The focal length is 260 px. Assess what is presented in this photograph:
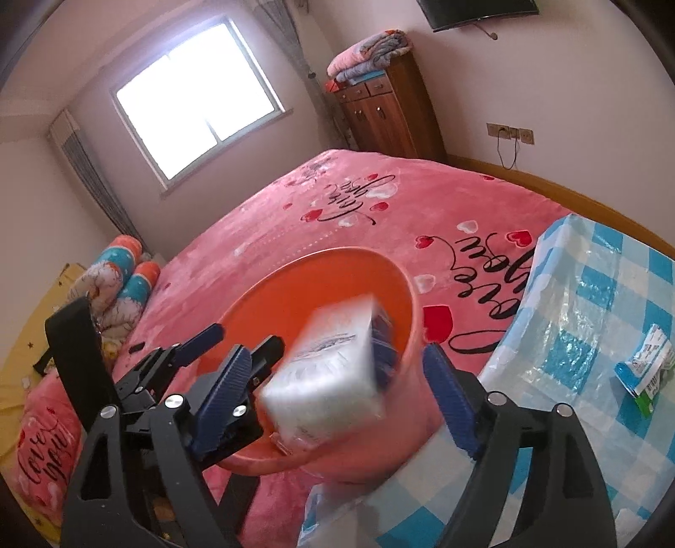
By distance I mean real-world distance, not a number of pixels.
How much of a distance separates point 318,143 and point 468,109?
1.590m

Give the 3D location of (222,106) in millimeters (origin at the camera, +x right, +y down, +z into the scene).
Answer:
(-1170, -1722, 1973)

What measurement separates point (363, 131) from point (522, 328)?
2.356 m

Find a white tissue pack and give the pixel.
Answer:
(325, 375)

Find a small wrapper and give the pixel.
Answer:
[646, 363]

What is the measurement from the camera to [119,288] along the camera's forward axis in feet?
3.330

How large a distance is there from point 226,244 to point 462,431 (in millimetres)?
1223

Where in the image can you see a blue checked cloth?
[591,321]

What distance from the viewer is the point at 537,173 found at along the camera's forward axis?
113.3 centimetres

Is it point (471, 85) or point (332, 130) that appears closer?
point (471, 85)

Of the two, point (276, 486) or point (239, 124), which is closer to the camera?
point (276, 486)

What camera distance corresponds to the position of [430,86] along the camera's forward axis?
1403mm

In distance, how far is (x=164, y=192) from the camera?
201.5cm

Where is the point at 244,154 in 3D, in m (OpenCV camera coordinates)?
(-0.930, -1.225, 2.214)

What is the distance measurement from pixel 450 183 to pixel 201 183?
2.339 metres

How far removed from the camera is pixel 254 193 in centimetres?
242.0

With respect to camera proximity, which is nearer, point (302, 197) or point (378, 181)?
point (378, 181)

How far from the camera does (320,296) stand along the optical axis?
11.36 inches

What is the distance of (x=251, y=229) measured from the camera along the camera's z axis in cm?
110.9

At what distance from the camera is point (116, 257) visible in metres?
1.043
